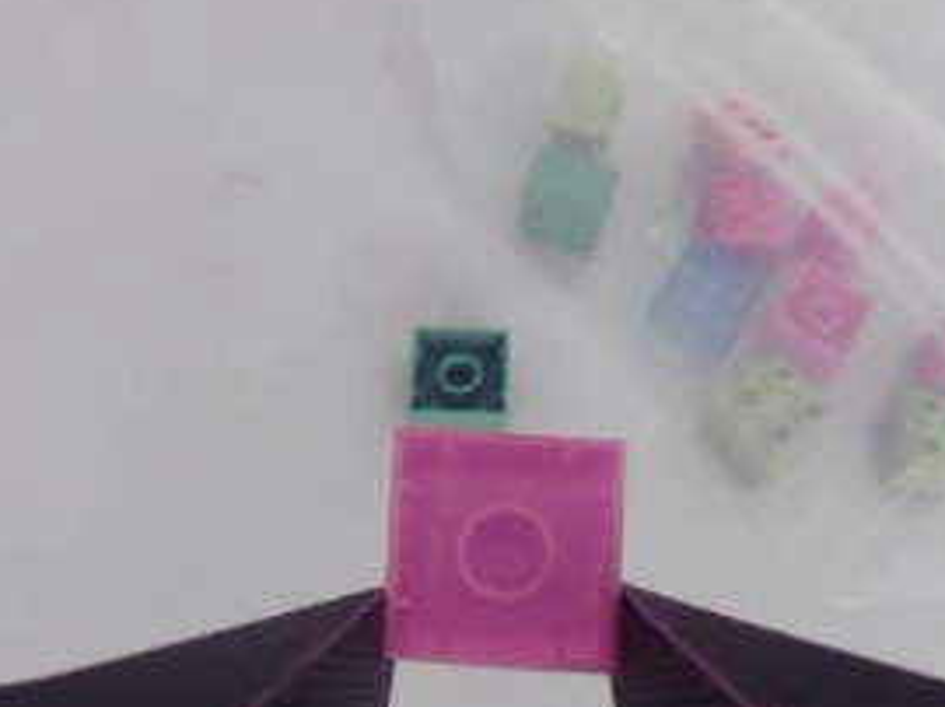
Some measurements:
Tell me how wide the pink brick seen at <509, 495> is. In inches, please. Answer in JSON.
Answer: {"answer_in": 1.1}
